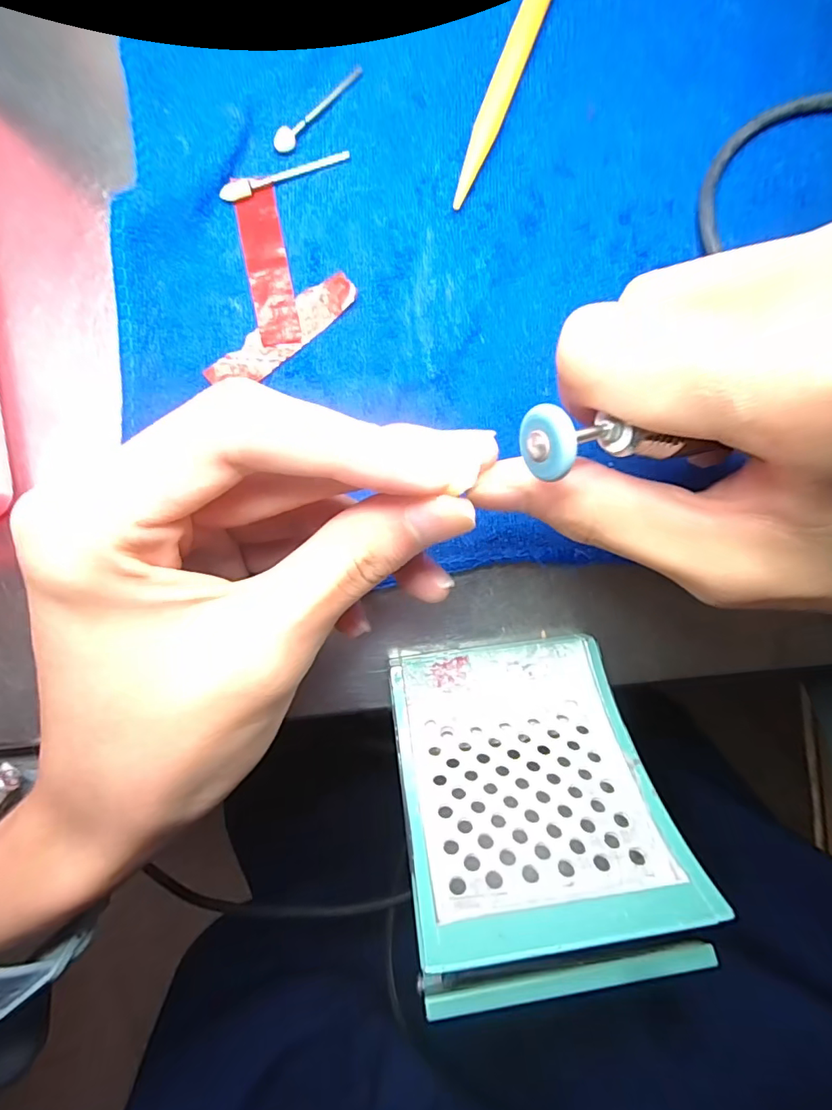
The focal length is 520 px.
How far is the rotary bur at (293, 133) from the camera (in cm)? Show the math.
Endpoints: (358, 67), (279, 154)
Real span ≈ 4.1 cm
Apparent span = √((358 - 279)² + (154 - 67)²) = 118 px
Depth = focal length · real span / apparent span = 520 · 4.1 / 118 = 18.1 cm
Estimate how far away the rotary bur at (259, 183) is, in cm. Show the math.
Endpoints: (220, 198), (346, 150)
Real span ≈ 4.7 cm
Apparent span = √((346 - 220)² + (198 - 150)²) = 135 px
Depth = focal length · real span / apparent span = 520 · 4.7 / 135 = 18.1 cm
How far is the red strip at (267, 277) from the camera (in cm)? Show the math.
Endpoints: (254, 193), (283, 345)
Real span ≈ 5.3 cm
Apparent span = √((283 - 254)² + (345 - 193)²) = 155 px
Depth = focal length · real span / apparent span = 520 · 5.3 / 155 = 17.8 cm
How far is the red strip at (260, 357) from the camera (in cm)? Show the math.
Endpoints: (211, 384), (346, 276)
Real span ≈ 6.0 cm
Apparent span = √((346 - 211)² + (384 - 276)²) = 173 px
Depth = focal length · real span / apparent span = 520 · 6.0 / 173 = 18.0 cm
